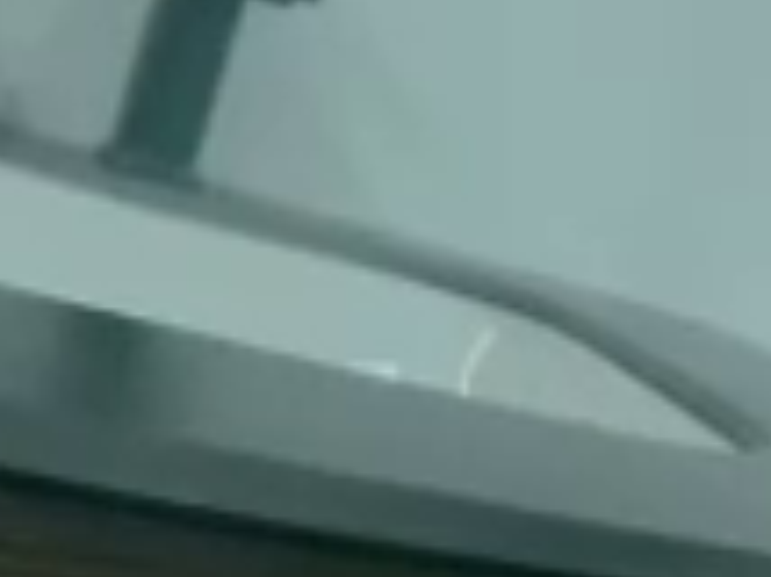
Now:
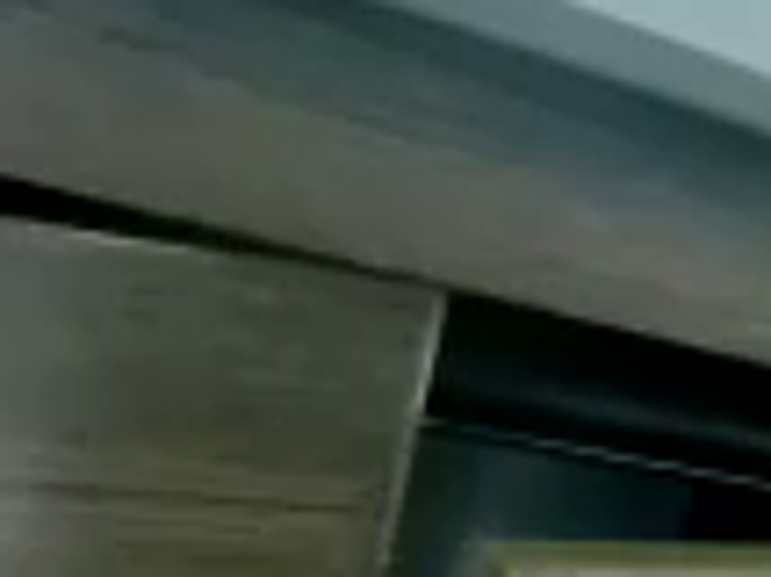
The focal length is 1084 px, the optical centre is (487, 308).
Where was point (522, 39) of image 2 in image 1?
[103, 479]
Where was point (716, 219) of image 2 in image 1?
out of view
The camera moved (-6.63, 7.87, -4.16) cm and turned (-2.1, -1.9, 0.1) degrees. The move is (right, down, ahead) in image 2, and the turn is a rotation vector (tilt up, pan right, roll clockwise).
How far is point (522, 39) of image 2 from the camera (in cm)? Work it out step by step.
Same point in image 1: (103, 479)
Lens distortion: too large to triangulate
Depth ≈ 22.2 cm
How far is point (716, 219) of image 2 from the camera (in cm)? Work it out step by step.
Same point in image 1: out of view, so can't triangulate
Depth ≈ 25.5 cm
